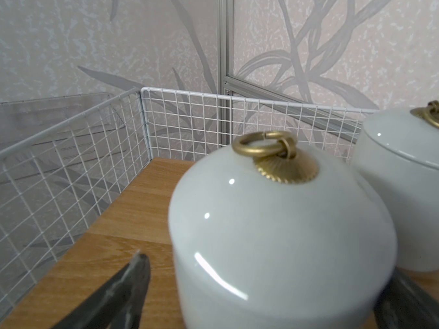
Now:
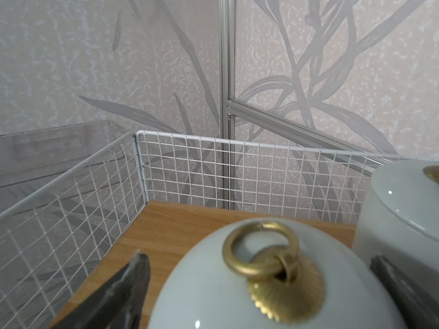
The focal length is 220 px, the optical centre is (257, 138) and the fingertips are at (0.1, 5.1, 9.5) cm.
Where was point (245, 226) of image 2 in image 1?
[251, 134]
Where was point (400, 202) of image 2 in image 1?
[390, 137]
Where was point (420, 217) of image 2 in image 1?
[408, 147]
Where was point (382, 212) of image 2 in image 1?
[374, 150]
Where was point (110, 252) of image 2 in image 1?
[119, 197]
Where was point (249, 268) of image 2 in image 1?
[257, 149]
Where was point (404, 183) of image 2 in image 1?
[394, 123]
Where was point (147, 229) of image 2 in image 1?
[154, 179]
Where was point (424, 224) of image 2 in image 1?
[411, 151]
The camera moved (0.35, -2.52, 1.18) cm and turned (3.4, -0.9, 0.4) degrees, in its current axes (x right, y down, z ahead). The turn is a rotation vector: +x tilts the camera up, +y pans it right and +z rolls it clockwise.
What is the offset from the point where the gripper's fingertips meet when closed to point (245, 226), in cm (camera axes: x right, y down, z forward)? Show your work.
Match in image 1: (251, 134)
Lens distortion: small, but non-square pixels can throw off triangulation
Estimated depth ≈ 8.1 cm
Right of the camera ≈ -0.4 cm
Down from the camera ≈ 3.0 cm
From the fingertips = (right, down, depth) - fingertips = (-0.4, 3.0, 8.1) - (0.1, 5.1, 9.5) = (-0.5, -2.1, -1.4) cm
Is that point where the fingertips would close? no
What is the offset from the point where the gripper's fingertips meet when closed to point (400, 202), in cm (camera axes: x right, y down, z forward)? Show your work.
Match in image 1: (390, 137)
Lens distortion: small, but non-square pixels can throw off triangulation
Estimated depth ≈ 11.3 cm
Right of the camera ≈ 7.4 cm
Down from the camera ≈ 3.1 cm
From the fingertips = (right, down, depth) - fingertips = (7.4, 3.1, 11.3) - (0.1, 5.1, 9.5) = (7.3, -2.0, 1.8) cm
Is that point where the fingertips would close? no
